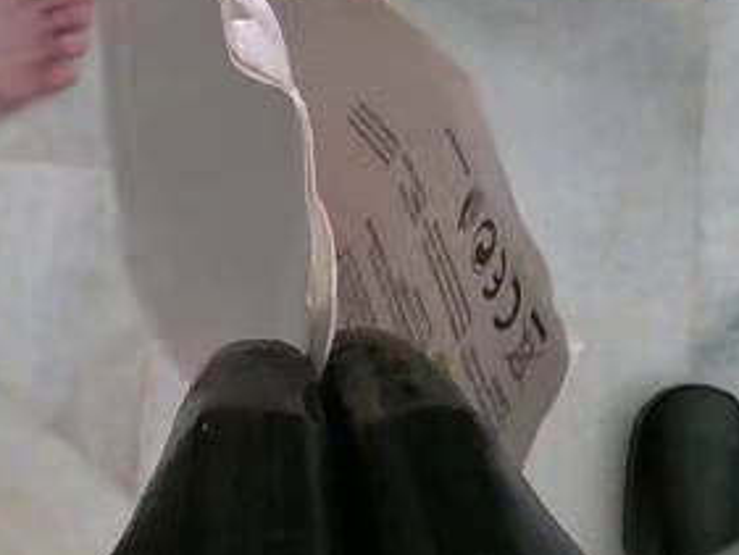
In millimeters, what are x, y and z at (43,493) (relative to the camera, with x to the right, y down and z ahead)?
(-230, 152, 735)

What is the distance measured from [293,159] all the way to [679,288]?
0.617 m

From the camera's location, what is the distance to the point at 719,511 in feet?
2.099

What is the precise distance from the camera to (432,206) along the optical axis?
0.154 m

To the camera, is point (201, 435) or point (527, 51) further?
point (527, 51)

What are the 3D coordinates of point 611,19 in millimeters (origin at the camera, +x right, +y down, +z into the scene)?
(154, -167, 726)

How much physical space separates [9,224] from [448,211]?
669 mm

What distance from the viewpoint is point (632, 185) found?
709 millimetres

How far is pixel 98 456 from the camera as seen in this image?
0.733 metres

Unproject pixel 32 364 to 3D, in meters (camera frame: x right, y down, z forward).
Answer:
(-0.241, 0.062, 0.747)

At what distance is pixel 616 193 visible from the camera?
709mm

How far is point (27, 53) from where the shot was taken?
0.753 metres

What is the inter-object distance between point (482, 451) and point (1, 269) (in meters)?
0.740

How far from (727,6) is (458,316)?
631 millimetres

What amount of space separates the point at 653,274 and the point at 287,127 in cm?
61.4

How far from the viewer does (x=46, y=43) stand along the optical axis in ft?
2.490

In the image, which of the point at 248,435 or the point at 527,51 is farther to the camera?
the point at 527,51

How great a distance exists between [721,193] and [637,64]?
0.322ft

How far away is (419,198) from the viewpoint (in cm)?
15.4

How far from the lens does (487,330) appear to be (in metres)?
0.152
